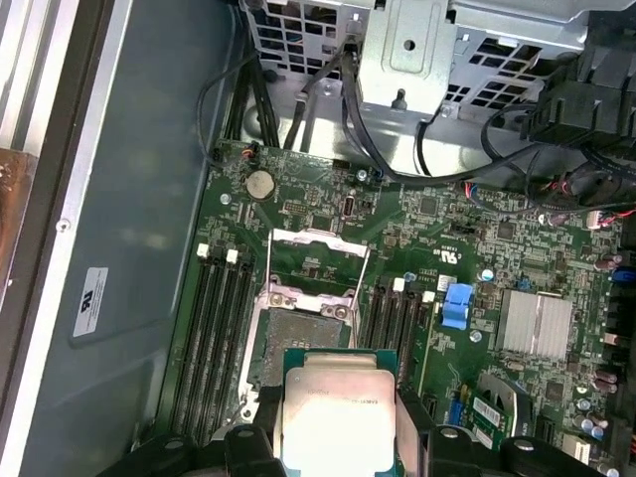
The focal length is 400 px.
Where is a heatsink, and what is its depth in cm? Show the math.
Location: (535, 320)
Edge pixels: (499, 319), (568, 330)
Span in pixels = √((568 − 499)² + (330 − 319)²) = 70 px
Real span ≈ 4.6 cm
Distance = focal length × real span ÷ span in pixels = 400 × 4.6 ÷ 70 = 26.3 cm
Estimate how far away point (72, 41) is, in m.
0.14
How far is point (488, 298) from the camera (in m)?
0.28
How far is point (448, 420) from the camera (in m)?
0.27
